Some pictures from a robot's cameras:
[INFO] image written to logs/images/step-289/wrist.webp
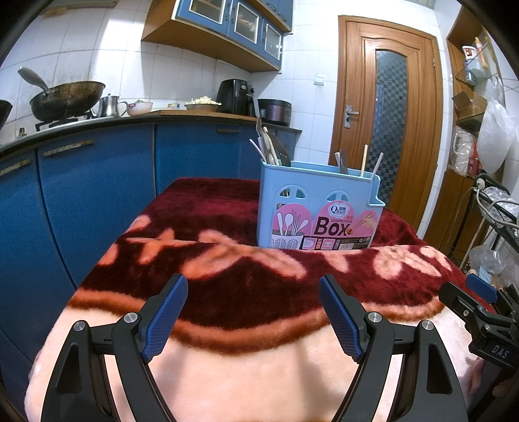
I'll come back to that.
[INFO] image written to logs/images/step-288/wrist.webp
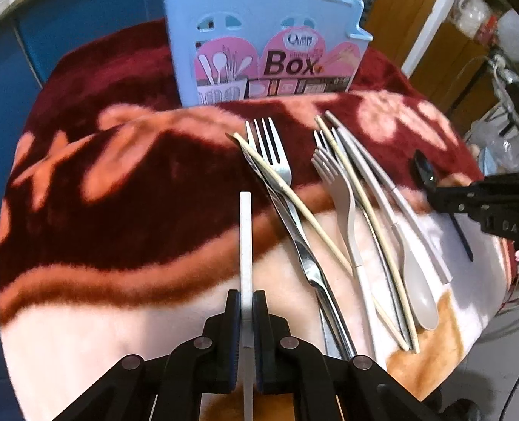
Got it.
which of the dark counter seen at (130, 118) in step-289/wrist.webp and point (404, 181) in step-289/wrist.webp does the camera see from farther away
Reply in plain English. From the camera's viewpoint, the farther of the dark counter seen at (130, 118) in step-289/wrist.webp and point (404, 181) in step-289/wrist.webp is point (404, 181) in step-289/wrist.webp.
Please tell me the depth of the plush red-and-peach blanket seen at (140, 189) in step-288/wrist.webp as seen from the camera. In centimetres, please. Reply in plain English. The plush red-and-peach blanket seen at (140, 189) in step-288/wrist.webp is at a depth of 13.9 cm.
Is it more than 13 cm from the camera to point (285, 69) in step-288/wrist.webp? yes
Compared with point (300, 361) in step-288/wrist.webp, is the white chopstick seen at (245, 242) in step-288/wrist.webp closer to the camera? no
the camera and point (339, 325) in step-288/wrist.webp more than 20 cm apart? no
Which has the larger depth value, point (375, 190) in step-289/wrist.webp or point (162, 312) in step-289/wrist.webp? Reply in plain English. Measured from the camera, the farther of point (375, 190) in step-289/wrist.webp and point (162, 312) in step-289/wrist.webp is point (375, 190) in step-289/wrist.webp.
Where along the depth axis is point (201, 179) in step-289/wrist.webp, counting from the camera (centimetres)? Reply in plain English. The estimated depth of point (201, 179) in step-289/wrist.webp from the camera is 52.9 cm.
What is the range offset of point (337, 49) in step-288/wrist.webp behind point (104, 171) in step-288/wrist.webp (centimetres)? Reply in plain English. Point (337, 49) in step-288/wrist.webp sits deeper in the scene than point (104, 171) in step-288/wrist.webp, by 2.7 cm.
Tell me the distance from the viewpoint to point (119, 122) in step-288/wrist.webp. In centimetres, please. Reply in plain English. Point (119, 122) in step-288/wrist.webp is at a depth of 18.8 cm.
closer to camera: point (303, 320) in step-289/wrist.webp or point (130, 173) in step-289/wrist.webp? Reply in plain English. Point (303, 320) in step-289/wrist.webp and point (130, 173) in step-289/wrist.webp differ in depth, and the closer of them is point (303, 320) in step-289/wrist.webp.
